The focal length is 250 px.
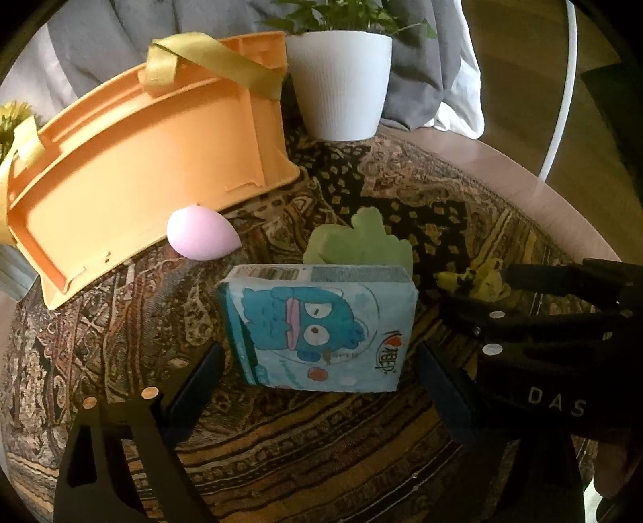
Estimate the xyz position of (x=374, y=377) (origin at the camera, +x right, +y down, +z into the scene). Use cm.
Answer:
(2.2, 4.2, 9.1)

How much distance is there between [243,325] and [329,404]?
5.6cm

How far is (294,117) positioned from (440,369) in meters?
0.397

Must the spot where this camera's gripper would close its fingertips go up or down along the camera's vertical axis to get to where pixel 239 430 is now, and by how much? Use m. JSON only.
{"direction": "down", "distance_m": 0.039}

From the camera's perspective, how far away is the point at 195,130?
13.9 cm

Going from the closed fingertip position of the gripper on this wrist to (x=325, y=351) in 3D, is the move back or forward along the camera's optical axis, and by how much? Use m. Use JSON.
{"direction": "back", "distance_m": 0.044}

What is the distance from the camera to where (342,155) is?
0.831 feet

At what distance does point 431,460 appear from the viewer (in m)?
0.081

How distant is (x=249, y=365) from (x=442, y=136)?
0.427m

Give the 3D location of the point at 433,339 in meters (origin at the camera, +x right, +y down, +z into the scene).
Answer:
(0.063, 0.036, 0.122)

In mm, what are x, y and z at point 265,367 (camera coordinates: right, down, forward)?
(-21, 37, 92)

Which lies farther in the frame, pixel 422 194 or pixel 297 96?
pixel 297 96

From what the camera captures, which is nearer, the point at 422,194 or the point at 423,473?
the point at 423,473

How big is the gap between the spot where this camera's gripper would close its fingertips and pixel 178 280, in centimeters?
10.5

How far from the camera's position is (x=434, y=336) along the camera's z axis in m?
0.123

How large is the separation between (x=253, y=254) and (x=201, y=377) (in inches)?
3.68

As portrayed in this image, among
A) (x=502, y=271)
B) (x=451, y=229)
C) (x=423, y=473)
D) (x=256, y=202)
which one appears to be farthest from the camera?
(x=256, y=202)

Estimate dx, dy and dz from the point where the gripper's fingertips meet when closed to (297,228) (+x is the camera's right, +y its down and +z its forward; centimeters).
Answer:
(-1.5, -6.7, 4.4)

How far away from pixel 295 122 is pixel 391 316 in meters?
0.360

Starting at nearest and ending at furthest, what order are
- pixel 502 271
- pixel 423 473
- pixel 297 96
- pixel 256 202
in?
pixel 423 473
pixel 502 271
pixel 256 202
pixel 297 96

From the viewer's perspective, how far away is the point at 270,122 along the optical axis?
0.557 ft

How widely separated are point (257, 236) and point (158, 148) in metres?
0.102

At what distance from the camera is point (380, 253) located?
122 millimetres

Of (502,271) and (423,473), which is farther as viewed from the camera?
(502,271)

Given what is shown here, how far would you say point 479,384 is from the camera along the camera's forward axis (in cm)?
6.3

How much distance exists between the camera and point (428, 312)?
13.3cm

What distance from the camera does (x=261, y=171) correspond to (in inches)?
7.38
